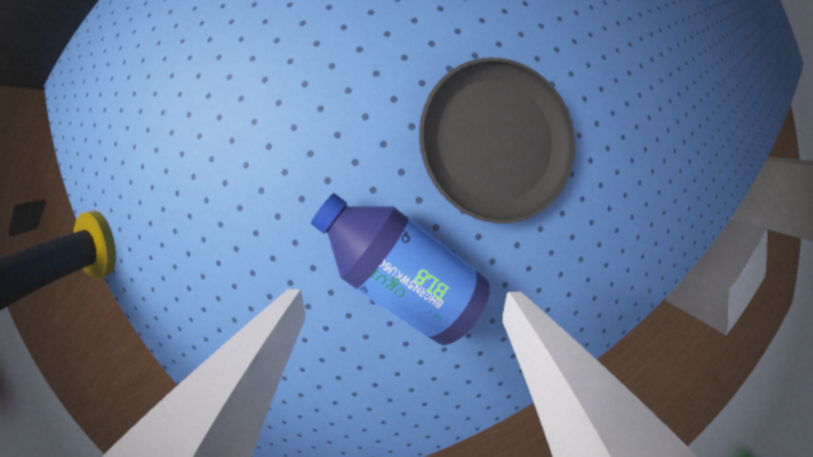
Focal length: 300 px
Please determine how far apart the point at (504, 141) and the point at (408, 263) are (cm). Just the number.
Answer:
14.2
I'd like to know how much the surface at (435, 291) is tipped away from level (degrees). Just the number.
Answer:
14
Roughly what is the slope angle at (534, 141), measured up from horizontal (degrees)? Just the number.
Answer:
0
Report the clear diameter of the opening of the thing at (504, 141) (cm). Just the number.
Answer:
13.9
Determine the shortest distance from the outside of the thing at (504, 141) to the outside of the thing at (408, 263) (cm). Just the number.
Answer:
3.1
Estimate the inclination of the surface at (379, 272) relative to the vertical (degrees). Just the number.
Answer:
84
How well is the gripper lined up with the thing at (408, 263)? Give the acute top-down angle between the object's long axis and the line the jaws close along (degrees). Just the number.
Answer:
38
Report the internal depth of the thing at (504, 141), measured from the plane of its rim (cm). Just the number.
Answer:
1.5
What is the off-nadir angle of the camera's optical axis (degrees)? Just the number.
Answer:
11
